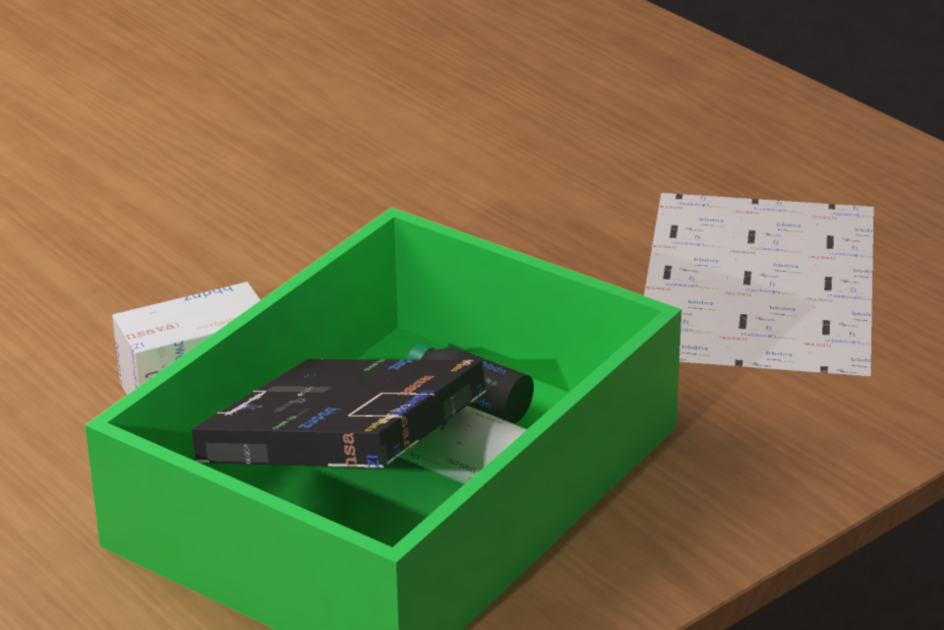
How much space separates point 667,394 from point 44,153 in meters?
0.794

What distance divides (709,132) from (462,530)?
0.830 metres

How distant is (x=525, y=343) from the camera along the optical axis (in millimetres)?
2059

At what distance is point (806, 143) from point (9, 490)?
0.933m

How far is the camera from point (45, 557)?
1877mm

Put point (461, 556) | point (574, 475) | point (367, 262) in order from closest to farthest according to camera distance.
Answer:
point (461, 556) < point (574, 475) < point (367, 262)

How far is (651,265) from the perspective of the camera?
7.336ft

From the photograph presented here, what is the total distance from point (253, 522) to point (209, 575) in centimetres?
8.8

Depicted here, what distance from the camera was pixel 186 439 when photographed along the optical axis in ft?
6.304

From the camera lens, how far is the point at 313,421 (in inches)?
70.76

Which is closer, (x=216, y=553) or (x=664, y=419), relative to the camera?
(x=216, y=553)

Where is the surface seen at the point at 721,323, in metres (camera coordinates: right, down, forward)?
(0.228, 0.008, 2.150)

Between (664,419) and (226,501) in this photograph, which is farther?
(664,419)

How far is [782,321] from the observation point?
2152 mm

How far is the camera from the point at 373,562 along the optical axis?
169.3 cm

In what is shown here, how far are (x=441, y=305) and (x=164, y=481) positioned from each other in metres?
0.392

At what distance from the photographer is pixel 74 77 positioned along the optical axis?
8.453 feet

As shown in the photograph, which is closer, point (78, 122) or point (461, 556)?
point (461, 556)

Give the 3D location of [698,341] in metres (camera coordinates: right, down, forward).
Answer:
(0.205, 0.024, 2.126)

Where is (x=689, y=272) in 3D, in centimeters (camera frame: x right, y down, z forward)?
(20.6, -4.1, 222.5)

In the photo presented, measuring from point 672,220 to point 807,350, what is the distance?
254 millimetres

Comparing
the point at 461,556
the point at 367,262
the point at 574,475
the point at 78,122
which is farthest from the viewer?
the point at 78,122

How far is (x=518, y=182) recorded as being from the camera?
7.780 ft
